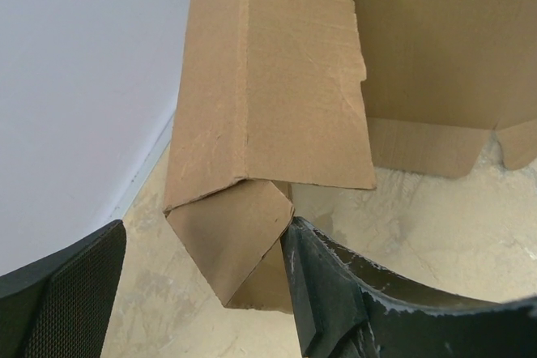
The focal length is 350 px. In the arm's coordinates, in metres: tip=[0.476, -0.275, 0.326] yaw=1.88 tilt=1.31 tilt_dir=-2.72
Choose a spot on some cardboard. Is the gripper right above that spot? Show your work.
Cardboard: pixel (270, 131)
Where the gripper would land: (218, 230)
Gap right in the picture: about 0.030 m
Gap up in the picture: about 0.035 m
Picture right, in the arm's axes = (cos(yaw), sin(yaw)) = (cos(1.88), sin(1.88)) = (-0.304, 0.953)
Picture up, in the arm's axes = (-sin(yaw), cos(yaw)) = (-0.953, -0.304)
Move = gap right * picture right + gap up * picture up = 0.030 * (-0.304, 0.953) + 0.035 * (-0.953, -0.304) = (-0.042, 0.018) m
Target = tip + move = (0.476, -0.275) + (-0.042, 0.018) = (0.434, -0.257) m
Length of the move = sqrt((-0.042)^2 + 0.018^2) = 0.046 m
Lined up (within 0.02 m)? 0.046 >= 0.02, so no
